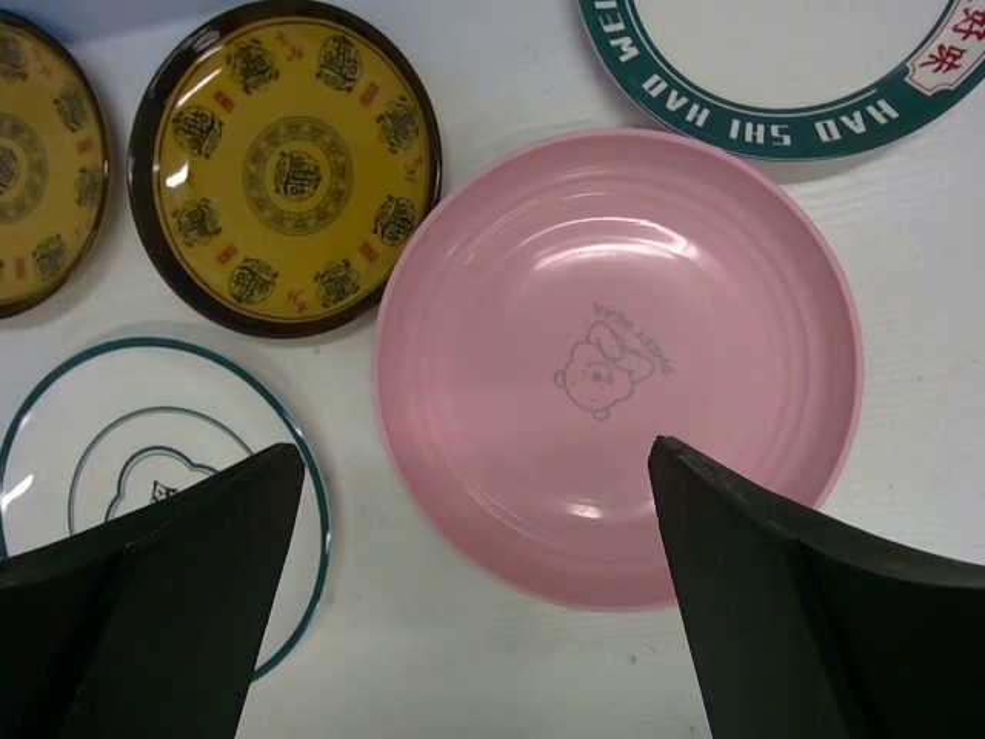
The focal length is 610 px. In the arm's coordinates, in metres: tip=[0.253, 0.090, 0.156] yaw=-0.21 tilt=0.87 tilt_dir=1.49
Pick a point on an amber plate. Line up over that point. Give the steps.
Amber plate: pixel (53, 130)
Spot straight below the gripper: (529, 411)
Offset right in the picture: about -0.237 m
Offset up in the picture: about 0.144 m
Picture right, in the arm's axes = (cos(yaw), sin(yaw)) = (cos(-0.21), sin(-0.21)) = (0.978, -0.208)
Picture up, in the arm's axes = (-sin(yaw), cos(yaw)) = (0.208, 0.978)
Move = offset right * picture right + offset up * picture up = -0.237 * (0.978, -0.208) + 0.144 * (0.208, 0.978) = (-0.202, 0.190) m
Target = tip + move = (0.253, 0.090) + (-0.202, 0.190) = (0.051, 0.280) m
Distance to move = sqrt((-0.202)^2 + 0.190^2) = 0.277 m
Lined up already (within 0.02 m)? 0.277 >= 0.02, so no
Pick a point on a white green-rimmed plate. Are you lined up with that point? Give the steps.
White green-rimmed plate: pixel (727, 73)
Spot straight below the gripper: (529, 411)
Offset right in the picture: about 0.089 m
Offset up in the picture: about 0.149 m
Picture right, in the arm's axes = (cos(yaw), sin(yaw)) = (cos(-0.21), sin(-0.21)) = (0.978, -0.208)
Picture up, in the arm's axes = (-sin(yaw), cos(yaw)) = (0.208, 0.978)
Move = offset right * picture right + offset up * picture up = 0.089 * (0.978, -0.208) + 0.149 * (0.208, 0.978) = (0.118, 0.127) m
Target = tip + move = (0.253, 0.090) + (0.118, 0.127) = (0.371, 0.217) m
Distance to move = sqrt(0.118^2 + 0.127^2) = 0.173 m
Lined up (within 0.02 m)? 0.173 >= 0.02, so no
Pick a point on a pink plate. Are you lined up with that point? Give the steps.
Pink plate: pixel (621, 288)
Spot straight below the gripper: (529, 411)
Offset right in the picture: about 0.042 m
Offset up in the picture: about 0.056 m
Picture right, in the arm's axes = (cos(yaw), sin(yaw)) = (cos(-0.21), sin(-0.21)) = (0.978, -0.208)
Picture up, in the arm's axes = (-sin(yaw), cos(yaw)) = (0.208, 0.978)
Move = offset right * picture right + offset up * picture up = 0.042 * (0.978, -0.208) + 0.056 * (0.208, 0.978) = (0.053, 0.046) m
Target = tip + move = (0.253, 0.090) + (0.053, 0.046) = (0.306, 0.136) m
Distance to move = sqrt(0.053^2 + 0.046^2) = 0.070 m
Lined up (within 0.02 m)? 0.070 >= 0.02, so no
